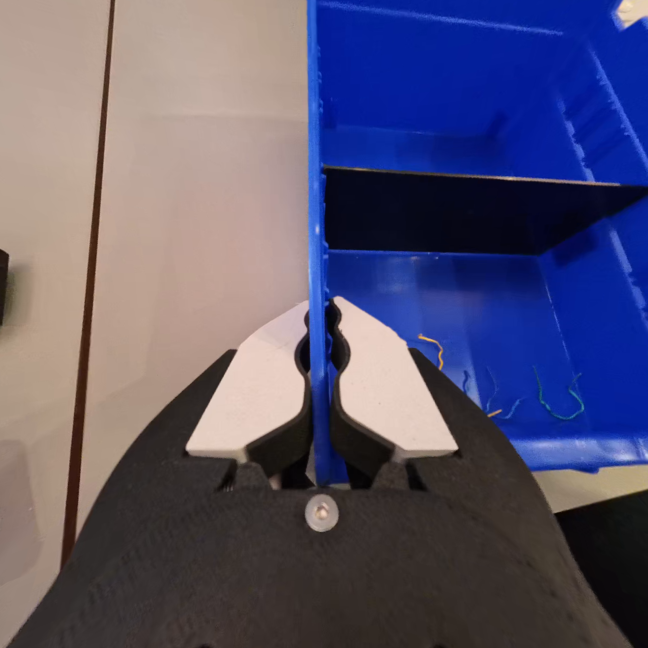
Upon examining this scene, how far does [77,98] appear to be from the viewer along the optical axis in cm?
25.2

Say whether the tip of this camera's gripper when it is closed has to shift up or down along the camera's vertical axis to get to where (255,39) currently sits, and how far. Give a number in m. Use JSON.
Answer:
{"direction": "up", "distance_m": 0.291}

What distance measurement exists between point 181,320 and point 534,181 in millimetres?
238

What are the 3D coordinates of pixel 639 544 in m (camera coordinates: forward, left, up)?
(0.176, -0.205, -0.143)

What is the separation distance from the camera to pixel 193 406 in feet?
0.240

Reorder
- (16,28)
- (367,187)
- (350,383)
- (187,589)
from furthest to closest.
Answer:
(16,28) > (367,187) > (350,383) > (187,589)

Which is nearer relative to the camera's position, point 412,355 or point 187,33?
point 412,355

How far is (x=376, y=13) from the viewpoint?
0.187m

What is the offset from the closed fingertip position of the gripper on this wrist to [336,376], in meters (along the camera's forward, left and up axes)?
(0.038, -0.008, -0.045)

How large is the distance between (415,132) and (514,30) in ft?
0.282

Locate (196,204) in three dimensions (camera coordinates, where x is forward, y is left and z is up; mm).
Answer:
(224, 105, 98)

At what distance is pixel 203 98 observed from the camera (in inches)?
10.15

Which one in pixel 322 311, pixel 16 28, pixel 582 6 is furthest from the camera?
pixel 16 28

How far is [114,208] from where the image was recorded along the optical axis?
0.216 metres

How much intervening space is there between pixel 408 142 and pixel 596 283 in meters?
0.192

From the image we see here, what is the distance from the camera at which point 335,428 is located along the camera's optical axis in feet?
0.238

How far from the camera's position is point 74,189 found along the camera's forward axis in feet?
0.739

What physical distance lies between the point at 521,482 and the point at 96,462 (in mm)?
219

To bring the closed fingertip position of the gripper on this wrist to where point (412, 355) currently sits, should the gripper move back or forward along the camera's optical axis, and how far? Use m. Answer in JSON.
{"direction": "back", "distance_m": 0.052}

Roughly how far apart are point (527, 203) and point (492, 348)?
0.324 feet

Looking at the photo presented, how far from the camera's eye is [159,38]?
0.910ft

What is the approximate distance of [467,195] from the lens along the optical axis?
0.530ft

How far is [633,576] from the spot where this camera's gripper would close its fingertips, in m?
0.258

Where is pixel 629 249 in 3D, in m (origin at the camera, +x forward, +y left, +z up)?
(0.172, -0.194, 0.047)

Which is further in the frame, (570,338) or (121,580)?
(570,338)

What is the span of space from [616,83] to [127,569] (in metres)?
0.328

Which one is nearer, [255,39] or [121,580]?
[121,580]
